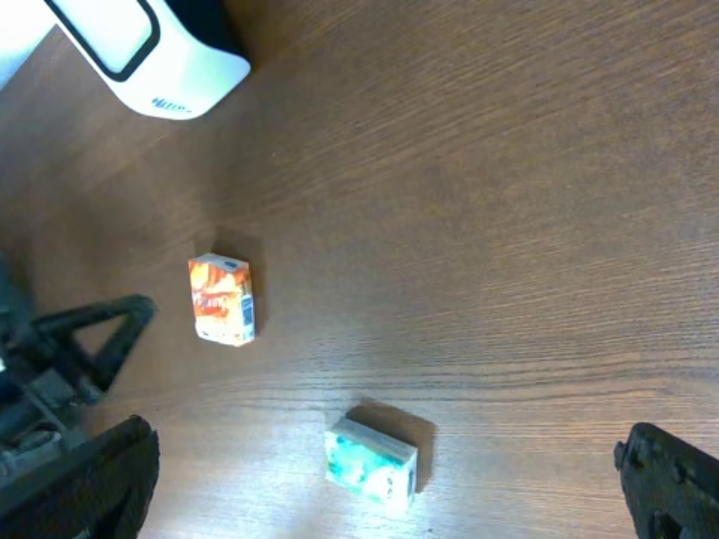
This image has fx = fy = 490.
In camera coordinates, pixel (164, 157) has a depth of 453 mm.
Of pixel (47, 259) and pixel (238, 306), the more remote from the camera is pixel (47, 259).
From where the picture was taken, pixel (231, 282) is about 412 mm away.
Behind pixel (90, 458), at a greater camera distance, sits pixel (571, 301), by 203 mm.
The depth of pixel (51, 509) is 69 mm.
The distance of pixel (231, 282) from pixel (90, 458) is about 340 mm.
